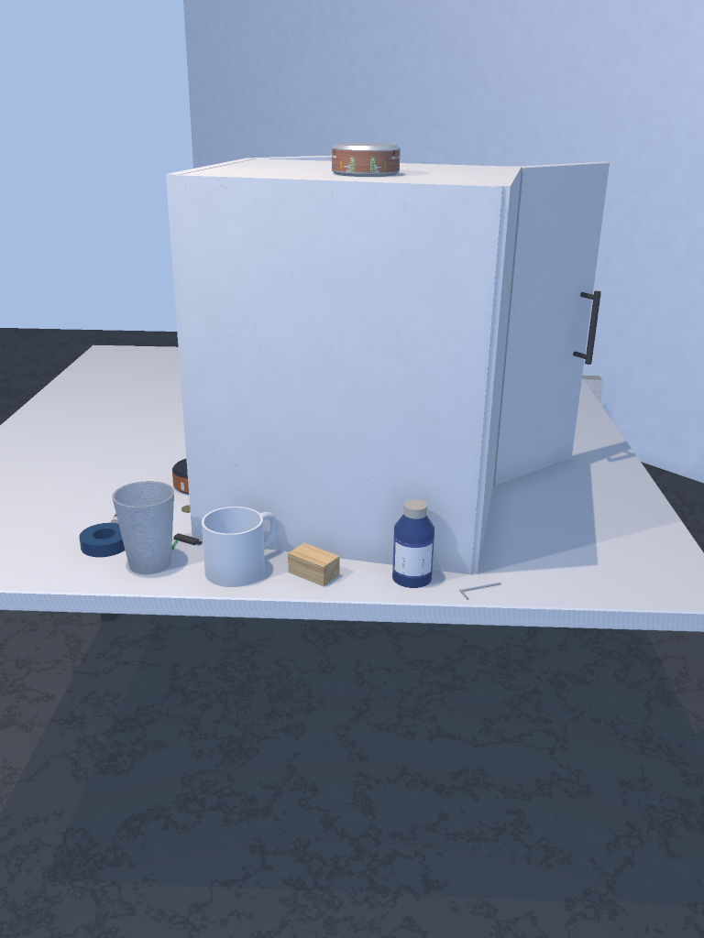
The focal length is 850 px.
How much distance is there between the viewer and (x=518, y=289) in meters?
1.276

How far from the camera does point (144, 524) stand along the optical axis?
1.095 m

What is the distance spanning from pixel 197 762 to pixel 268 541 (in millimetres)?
1112

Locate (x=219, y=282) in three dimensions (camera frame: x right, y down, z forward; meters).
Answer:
(-0.166, -0.234, 1.060)

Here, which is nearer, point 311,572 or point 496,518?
point 311,572

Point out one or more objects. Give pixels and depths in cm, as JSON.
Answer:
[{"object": "block", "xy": [313, 564], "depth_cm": 111.0}]

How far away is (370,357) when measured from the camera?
3.462ft

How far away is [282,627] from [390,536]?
1510mm

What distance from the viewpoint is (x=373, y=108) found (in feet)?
14.582

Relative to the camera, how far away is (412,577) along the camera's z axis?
1.107 meters

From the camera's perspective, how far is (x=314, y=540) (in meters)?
1.180

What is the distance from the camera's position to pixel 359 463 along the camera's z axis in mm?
1117

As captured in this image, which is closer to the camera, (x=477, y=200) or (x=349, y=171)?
(x=477, y=200)

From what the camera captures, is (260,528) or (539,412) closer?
(260,528)

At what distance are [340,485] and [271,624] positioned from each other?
1.551 meters

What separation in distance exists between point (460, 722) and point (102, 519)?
1279mm

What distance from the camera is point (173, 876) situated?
1763 millimetres

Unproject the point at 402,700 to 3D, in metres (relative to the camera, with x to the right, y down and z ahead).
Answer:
(0.137, 0.625, 2.282)
